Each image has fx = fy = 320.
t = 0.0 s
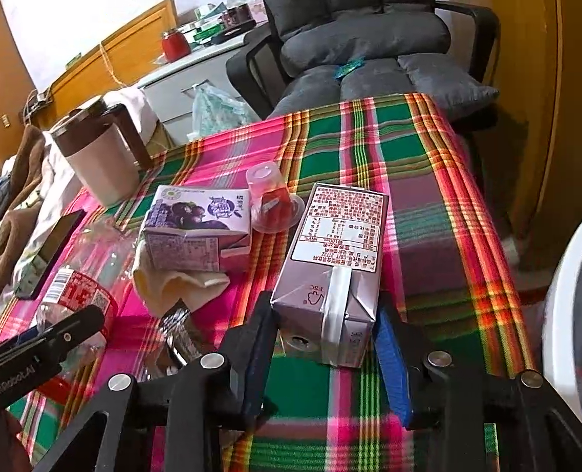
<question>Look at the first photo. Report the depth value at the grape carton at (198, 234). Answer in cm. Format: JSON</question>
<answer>{"estimate_cm": 18.8}</answer>
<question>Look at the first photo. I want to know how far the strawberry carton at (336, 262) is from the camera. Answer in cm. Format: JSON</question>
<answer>{"estimate_cm": 11.2}</answer>
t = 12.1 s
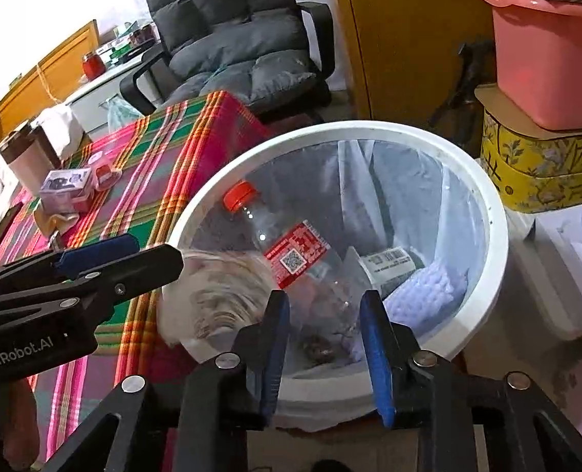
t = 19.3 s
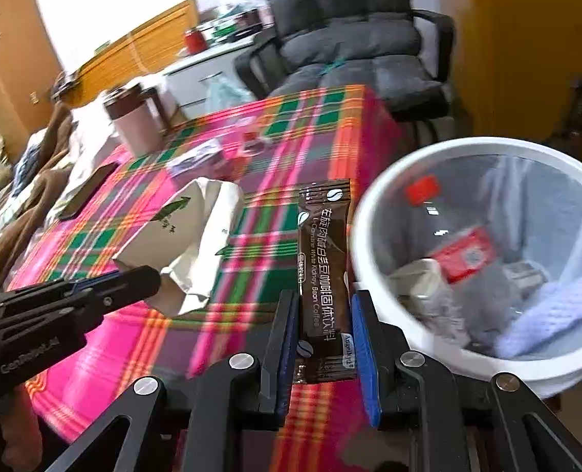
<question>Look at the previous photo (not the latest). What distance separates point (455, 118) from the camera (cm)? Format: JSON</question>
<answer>{"estimate_cm": 52.7}</answer>
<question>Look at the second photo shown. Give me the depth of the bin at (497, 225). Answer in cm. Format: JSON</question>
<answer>{"estimate_cm": 15.6}</answer>
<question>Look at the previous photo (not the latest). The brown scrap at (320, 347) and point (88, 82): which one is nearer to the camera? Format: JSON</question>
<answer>{"estimate": "brown scrap at (320, 347)"}</answer>
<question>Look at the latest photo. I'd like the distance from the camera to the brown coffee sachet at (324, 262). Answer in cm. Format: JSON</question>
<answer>{"estimate_cm": 12.8}</answer>
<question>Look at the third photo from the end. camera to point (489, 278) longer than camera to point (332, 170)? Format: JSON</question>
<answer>{"estimate": false}</answer>
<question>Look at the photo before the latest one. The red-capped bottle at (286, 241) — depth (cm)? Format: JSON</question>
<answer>{"estimate_cm": 24.1}</answer>
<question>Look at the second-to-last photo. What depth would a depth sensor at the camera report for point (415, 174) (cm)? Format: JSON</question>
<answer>{"estimate_cm": 25.8}</answer>
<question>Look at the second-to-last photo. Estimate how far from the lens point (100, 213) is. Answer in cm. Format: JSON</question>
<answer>{"estimate_cm": 32.1}</answer>
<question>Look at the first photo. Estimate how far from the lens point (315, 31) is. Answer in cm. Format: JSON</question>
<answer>{"estimate_cm": 63.1}</answer>
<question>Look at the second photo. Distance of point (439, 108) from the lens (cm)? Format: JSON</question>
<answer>{"estimate_cm": 52.6}</answer>
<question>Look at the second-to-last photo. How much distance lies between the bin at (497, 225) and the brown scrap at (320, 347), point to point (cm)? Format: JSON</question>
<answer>{"estimate_cm": 16.0}</answer>
